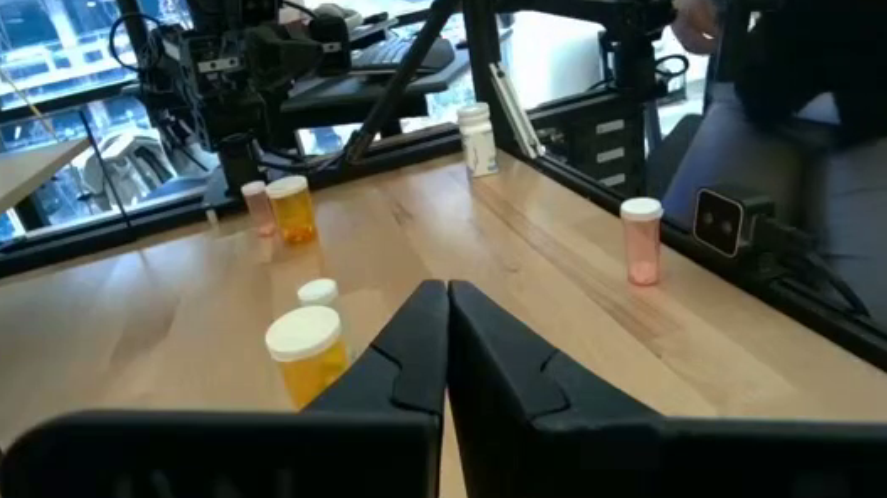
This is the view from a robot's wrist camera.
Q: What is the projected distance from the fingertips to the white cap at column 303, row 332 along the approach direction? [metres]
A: 0.18 metres
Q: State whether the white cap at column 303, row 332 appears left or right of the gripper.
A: left
